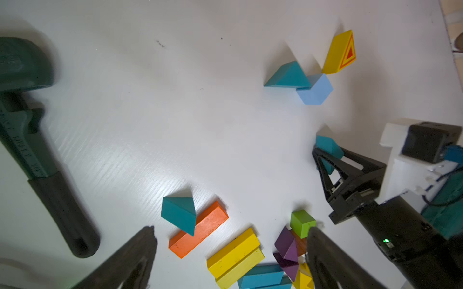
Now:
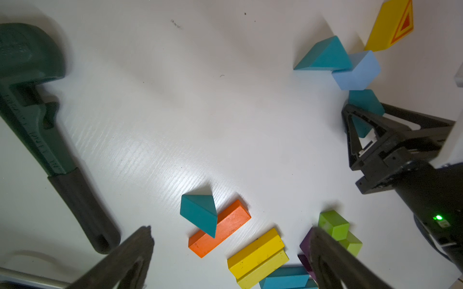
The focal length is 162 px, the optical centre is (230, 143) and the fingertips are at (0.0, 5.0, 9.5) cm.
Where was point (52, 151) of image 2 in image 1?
[35, 155]
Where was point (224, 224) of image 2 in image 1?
[203, 224]
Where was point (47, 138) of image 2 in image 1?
[31, 142]
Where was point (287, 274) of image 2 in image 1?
[263, 271]
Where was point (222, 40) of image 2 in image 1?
[202, 59]
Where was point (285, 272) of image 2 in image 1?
[261, 270]
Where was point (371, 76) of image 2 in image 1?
[326, 94]
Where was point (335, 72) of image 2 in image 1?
[298, 89]
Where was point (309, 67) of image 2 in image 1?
[276, 85]
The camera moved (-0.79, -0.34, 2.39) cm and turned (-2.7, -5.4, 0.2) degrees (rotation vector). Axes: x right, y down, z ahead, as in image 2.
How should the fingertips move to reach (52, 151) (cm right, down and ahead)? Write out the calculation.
In image 1: (35, 155)
Lens distortion: small
Without the rotation = (35, 155) rotated by (2.7, 5.4, -0.2) degrees = (69, 147)
Shift in x = 69 − 52 = 17 px
Pixels from centre = 69 − 230 = -161 px
Depth = (focal length × move right − pixels from centre × move ahead) / shift = (162 × (-0.79) − (-161) × 2.39) / 17 = (-127.98 − (-384.79)) / 17 = 256.81 / 17 = 15.1 cm
Right of the camera = (x − centre x) × depth / focal length = (52 − 230) × 15.1 / 162 = -16.6 cm
Down from the camera = (y − centre y) × depth / focal length = (151 − 143) × 15.1 / 162 = 0.7 cm
From the fingertips = (right, down, depth) − fingertips = (-16.6, 0.7, 15.1) − (0.0, 5.0, 9.5) = (-16.6, -4.3, 5.6) cm
Would the fingertips close on that exact spot? no
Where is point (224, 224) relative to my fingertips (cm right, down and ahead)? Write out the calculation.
In image 1: (203, 224)
Lens distortion: small
Without the rotation = (203, 224) rotated by (2.7, 5.4, -0.2) degrees = (219, 214)
Shift in y = 214 − 224 = -10 px
Pixels from centre = 214 − 143 = 71 px
Depth = (focal length × move down − pixels from centre × move ahead) / shift = (162 × (-0.34) − 71 × 2.39) / (-10) = (-55.08 − 169.69) / (-10) = -224.77 / (-10) = 22.5 cm
Right of the camera ≈ -0.9 cm
Down from the camera ≈ 10.5 cm
From the fingertips = (right, down, depth) − fingertips = (-0.9, 10.5, 22.5) − (0.0, 5.0, 9.5) = (-0.9, 5.5, 13.0) cm
Would the fingertips close on that exact spot? no
